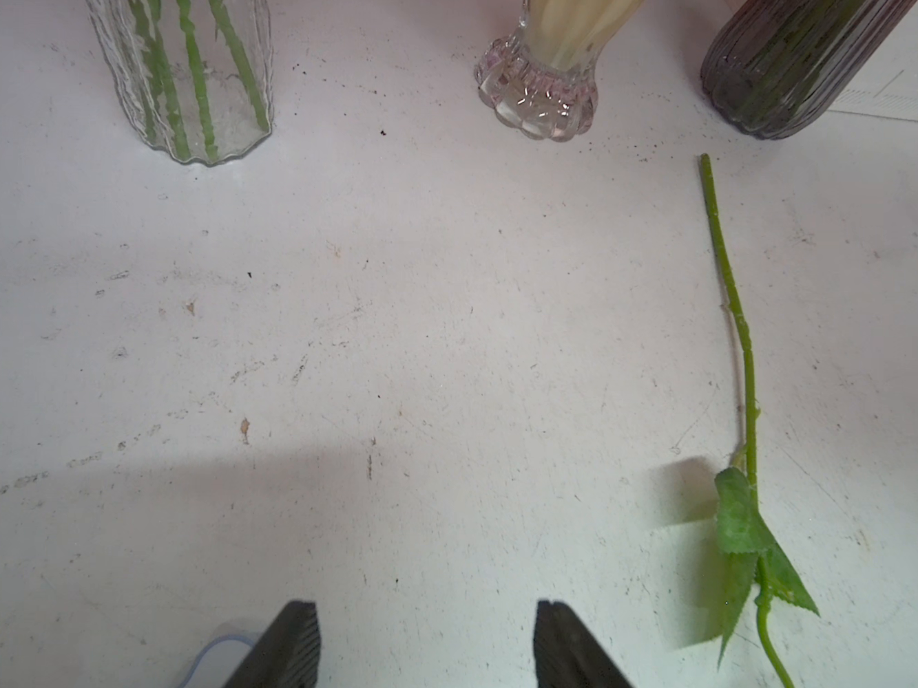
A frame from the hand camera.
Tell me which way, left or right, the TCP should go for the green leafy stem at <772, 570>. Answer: It's right for the green leafy stem at <772, 570>.
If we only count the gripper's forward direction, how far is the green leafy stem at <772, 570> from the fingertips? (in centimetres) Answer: Looks like 8.9 cm.
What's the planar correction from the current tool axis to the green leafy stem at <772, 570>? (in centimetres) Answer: You'd move 16.2 cm right and 8.8 cm down.
